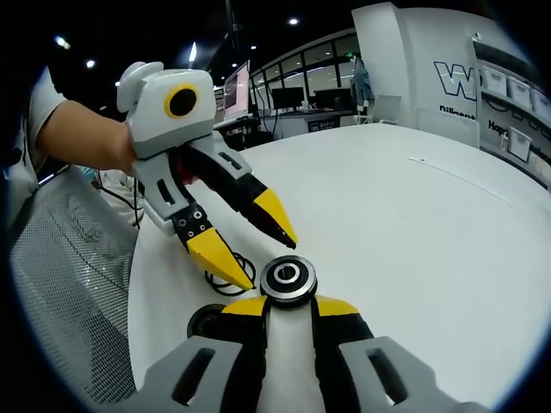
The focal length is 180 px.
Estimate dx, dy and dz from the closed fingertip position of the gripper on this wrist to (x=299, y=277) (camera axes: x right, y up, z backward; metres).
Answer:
(0.007, 0.014, 0.000)

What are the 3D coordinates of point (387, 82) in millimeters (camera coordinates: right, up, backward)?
(1328, 1644, -1594)

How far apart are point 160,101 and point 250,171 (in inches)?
3.77

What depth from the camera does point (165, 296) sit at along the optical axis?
0.14 metres

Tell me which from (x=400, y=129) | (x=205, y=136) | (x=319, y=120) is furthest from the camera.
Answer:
(x=319, y=120)

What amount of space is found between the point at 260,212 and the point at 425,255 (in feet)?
0.53

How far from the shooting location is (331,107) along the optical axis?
2157mm

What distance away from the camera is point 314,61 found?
2910 mm

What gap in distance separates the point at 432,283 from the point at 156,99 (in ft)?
0.83

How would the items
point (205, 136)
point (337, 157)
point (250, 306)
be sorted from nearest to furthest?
point (250, 306) → point (205, 136) → point (337, 157)

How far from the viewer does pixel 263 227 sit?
148mm

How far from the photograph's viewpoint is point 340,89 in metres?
2.35

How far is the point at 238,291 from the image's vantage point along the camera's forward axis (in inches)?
5.62

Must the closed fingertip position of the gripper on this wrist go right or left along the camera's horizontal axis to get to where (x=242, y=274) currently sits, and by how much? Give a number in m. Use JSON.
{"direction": "left", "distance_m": 0.030}

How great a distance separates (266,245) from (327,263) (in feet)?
0.22

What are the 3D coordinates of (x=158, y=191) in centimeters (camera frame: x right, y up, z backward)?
(-8.9, 1.4, -10.8)

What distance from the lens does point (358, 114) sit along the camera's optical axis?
2033mm

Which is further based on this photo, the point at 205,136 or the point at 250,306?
the point at 205,136

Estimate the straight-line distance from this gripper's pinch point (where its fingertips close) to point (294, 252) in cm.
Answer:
5.2

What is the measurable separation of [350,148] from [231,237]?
39.9 cm

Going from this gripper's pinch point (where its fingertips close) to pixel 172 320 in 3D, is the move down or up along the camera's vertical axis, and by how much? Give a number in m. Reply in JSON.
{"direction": "down", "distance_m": 0.034}

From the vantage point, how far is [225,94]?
0.78 m

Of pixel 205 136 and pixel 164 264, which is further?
pixel 164 264

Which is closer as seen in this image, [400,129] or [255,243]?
[255,243]

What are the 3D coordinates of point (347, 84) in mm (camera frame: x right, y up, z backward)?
(1230, 2436, -2730)

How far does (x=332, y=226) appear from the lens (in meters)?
0.20

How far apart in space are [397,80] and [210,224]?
2.59m
